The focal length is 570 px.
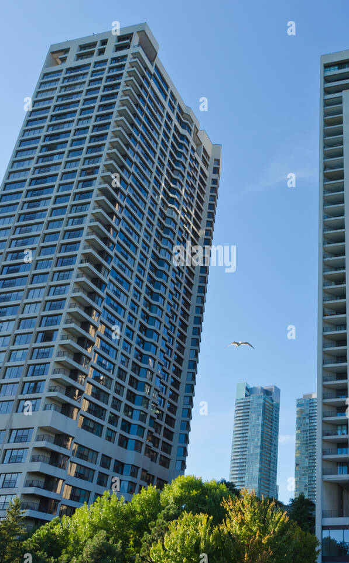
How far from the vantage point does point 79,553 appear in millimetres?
56610

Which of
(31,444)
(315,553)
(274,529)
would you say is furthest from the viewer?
(31,444)

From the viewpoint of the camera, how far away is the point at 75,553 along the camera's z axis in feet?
186

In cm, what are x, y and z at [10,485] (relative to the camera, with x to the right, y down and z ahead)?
(-2171, 2718, 7724)

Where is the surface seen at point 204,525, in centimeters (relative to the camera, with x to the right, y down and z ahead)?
(267, 2148, 5018)

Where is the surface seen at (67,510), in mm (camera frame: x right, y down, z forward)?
(-14791, 32001, 80533)

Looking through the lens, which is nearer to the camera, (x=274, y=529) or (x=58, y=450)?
(x=274, y=529)

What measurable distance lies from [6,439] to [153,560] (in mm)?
36396

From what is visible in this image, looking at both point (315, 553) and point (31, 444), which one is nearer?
point (315, 553)

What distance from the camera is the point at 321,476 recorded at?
7789 cm

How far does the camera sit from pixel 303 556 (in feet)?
180

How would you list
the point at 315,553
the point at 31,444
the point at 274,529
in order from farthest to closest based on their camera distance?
the point at 31,444 → the point at 315,553 → the point at 274,529

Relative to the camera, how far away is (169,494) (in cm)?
6436

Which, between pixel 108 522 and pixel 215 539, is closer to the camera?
pixel 215 539

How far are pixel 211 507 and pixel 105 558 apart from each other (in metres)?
13.0

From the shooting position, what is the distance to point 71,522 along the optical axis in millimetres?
63005

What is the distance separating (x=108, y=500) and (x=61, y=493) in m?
15.1

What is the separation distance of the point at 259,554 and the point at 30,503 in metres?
40.7

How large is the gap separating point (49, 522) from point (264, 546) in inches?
1185

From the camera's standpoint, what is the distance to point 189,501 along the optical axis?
61897 millimetres

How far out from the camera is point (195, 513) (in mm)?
60950

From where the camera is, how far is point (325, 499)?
76910 millimetres

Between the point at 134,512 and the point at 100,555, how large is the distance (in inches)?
361
